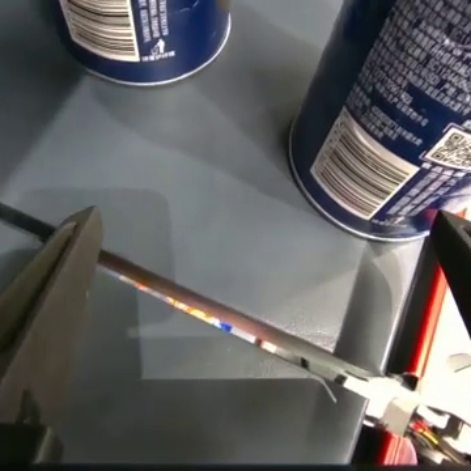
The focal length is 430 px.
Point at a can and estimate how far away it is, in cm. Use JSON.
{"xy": [140, 41], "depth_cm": 14.4}
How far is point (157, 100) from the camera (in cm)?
16.1
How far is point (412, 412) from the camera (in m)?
0.134
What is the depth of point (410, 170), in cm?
11.1
